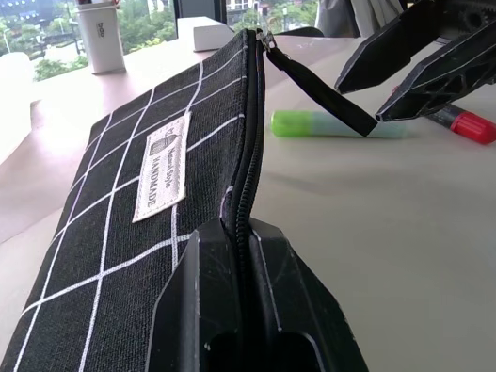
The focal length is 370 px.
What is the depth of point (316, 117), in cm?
27.9
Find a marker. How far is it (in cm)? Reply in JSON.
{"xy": [462, 121], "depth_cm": 26.8}
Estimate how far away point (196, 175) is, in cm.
12.9
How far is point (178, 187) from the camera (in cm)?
13.2
